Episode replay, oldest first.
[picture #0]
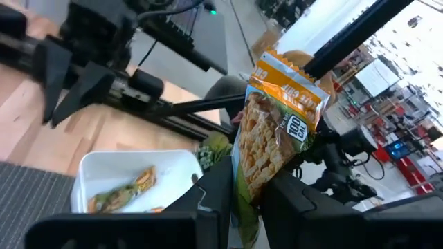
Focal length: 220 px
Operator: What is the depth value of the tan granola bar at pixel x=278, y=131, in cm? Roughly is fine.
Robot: 8 cm
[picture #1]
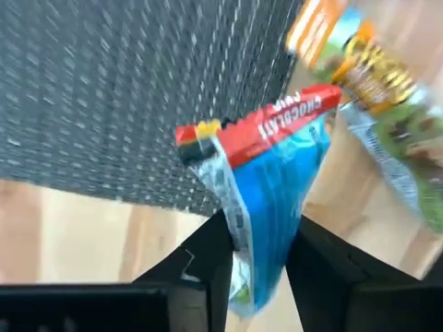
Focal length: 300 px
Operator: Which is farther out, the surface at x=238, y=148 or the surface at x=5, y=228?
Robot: the surface at x=5, y=228
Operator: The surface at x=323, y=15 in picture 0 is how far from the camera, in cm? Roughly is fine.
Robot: 311 cm
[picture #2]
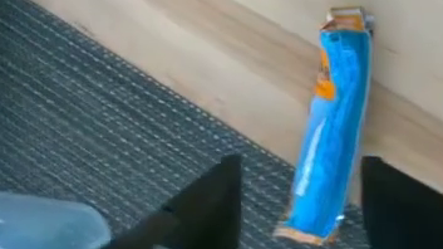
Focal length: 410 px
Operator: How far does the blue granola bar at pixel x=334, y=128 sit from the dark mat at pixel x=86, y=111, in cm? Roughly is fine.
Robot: 16 cm
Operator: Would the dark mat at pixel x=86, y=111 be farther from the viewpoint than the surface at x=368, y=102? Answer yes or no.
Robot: yes
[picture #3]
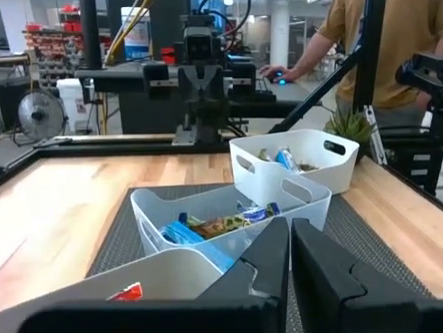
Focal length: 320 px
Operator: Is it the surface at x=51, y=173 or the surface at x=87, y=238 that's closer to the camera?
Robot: the surface at x=87, y=238
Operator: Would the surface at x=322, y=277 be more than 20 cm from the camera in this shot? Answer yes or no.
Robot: no
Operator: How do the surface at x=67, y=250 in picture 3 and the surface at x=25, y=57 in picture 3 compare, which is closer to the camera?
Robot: the surface at x=67, y=250 in picture 3
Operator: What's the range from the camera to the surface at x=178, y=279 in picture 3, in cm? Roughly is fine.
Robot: 28 cm
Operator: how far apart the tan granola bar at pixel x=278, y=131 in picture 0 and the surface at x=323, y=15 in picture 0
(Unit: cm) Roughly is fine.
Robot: 368 cm
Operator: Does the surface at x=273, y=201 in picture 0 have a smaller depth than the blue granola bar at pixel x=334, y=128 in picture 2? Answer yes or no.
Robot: yes
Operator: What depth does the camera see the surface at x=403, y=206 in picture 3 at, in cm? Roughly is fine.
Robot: 48 cm
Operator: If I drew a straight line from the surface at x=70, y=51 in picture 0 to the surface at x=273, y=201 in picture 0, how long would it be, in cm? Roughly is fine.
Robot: 26 cm
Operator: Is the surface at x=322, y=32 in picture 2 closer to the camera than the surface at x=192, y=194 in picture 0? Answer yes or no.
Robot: no
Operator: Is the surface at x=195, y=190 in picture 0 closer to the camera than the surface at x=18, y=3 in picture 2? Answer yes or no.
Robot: yes
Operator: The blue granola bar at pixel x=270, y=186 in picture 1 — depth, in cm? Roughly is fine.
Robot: 7 cm
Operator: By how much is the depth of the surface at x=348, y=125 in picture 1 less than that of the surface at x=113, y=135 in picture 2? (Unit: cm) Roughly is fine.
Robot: 13 cm
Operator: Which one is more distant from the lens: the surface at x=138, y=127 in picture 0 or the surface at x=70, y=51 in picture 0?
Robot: the surface at x=138, y=127 in picture 0
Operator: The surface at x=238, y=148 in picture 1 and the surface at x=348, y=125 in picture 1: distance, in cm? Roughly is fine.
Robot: 8 cm
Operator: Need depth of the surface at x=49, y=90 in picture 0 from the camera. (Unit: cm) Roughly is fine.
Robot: 20 cm
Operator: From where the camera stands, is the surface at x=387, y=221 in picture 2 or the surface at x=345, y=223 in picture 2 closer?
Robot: the surface at x=387, y=221 in picture 2
